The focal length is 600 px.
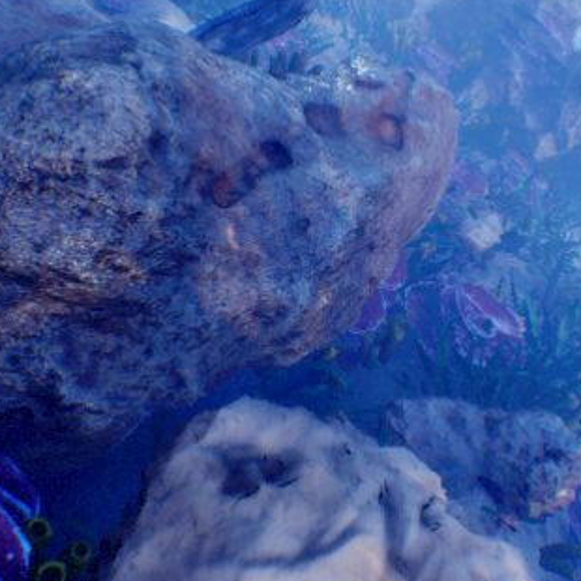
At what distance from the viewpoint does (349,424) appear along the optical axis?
3.73 metres

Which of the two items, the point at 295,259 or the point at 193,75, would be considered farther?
the point at 295,259

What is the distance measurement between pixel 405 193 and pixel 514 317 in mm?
2675

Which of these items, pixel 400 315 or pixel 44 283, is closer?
pixel 44 283

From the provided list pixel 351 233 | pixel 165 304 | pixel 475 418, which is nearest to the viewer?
pixel 165 304

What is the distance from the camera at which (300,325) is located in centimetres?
503

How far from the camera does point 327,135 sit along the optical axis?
5.38 m

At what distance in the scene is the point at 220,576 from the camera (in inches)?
101

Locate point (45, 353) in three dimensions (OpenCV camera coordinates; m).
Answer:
(-1.43, 0.35, 3.71)

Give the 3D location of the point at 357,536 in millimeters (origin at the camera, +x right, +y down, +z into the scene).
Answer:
(306, 1081, 2728)

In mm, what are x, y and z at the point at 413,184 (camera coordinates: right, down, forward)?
(1286, -1113, 6067)

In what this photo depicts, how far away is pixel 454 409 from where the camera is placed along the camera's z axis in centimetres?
582

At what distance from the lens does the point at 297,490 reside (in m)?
2.79

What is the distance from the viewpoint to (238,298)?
14.9 ft

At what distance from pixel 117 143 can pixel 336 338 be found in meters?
3.86

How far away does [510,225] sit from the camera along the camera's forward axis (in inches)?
378

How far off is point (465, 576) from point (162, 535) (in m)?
1.41

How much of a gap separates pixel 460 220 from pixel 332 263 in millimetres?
4732

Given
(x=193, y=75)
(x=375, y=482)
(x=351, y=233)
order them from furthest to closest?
(x=351, y=233) > (x=193, y=75) > (x=375, y=482)

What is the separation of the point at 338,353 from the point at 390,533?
4.28 meters

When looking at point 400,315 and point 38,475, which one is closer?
point 38,475

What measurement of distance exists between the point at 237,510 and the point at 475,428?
360 cm

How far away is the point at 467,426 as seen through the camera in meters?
5.69
